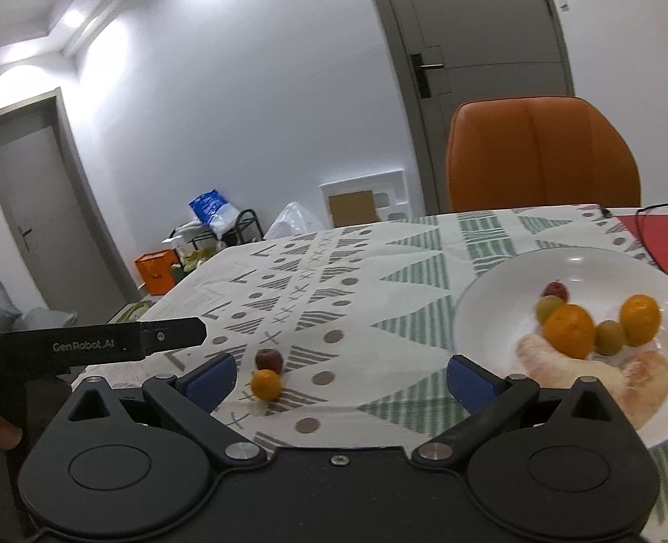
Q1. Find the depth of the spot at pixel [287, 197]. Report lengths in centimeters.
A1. 184.6 centimeters

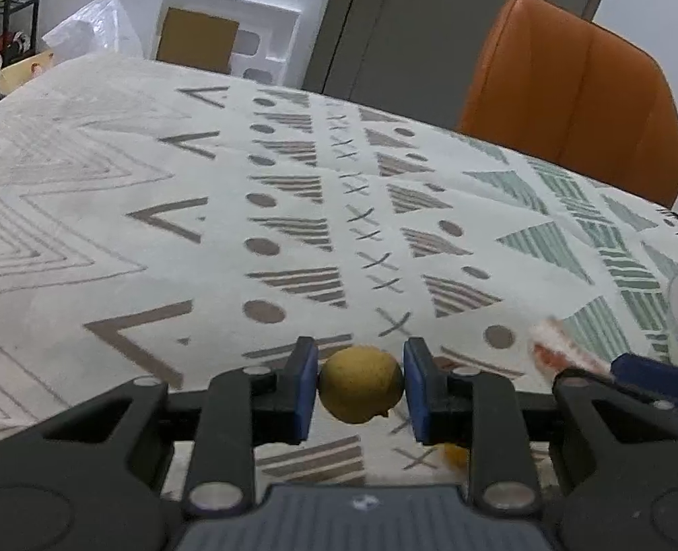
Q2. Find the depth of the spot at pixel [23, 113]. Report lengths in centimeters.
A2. 29.3 centimeters

